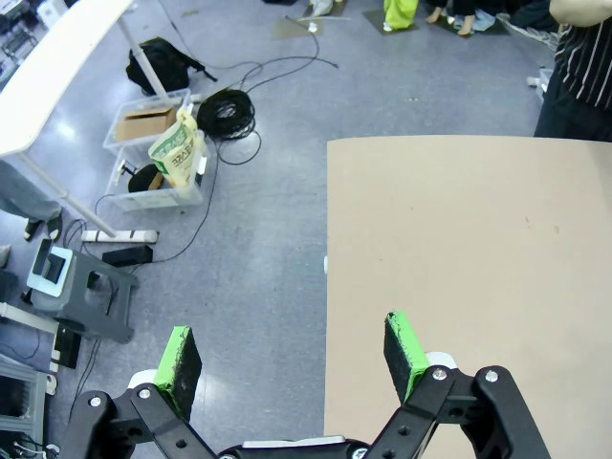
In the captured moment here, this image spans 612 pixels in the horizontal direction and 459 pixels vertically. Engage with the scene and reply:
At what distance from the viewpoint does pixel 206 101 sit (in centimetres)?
201.7

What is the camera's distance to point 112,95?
2399mm

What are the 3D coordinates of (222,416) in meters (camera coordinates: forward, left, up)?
(1.242, 0.338, -0.736)

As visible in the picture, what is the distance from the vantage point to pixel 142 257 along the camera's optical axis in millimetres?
1631

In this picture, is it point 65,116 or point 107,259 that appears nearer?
point 107,259

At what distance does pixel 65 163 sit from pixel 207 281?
1697 millimetres

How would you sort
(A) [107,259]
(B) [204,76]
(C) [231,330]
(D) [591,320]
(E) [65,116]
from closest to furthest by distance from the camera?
(D) [591,320]
(C) [231,330]
(A) [107,259]
(B) [204,76]
(E) [65,116]

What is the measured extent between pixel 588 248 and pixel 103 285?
6.477 ft

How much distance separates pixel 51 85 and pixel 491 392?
4.898 feet

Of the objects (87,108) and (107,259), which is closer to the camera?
(107,259)

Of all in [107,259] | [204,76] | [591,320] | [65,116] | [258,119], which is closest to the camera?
[591,320]

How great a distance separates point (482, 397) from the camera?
3.27 inches

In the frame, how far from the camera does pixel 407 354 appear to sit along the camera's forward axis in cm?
10.5

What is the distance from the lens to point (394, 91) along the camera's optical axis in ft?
6.004

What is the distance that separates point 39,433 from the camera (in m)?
1.191

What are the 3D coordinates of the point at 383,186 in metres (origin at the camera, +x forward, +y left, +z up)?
(0.535, -0.123, 0.075)

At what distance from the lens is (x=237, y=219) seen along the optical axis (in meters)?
1.624

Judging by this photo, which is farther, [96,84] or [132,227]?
[96,84]

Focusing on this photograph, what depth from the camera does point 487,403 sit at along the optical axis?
0.081 m

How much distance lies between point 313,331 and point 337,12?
7.581ft

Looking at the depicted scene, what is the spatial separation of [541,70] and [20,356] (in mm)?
3820

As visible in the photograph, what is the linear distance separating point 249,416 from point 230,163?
4.071 ft

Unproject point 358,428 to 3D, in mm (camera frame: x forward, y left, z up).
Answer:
(390, -66, -247)
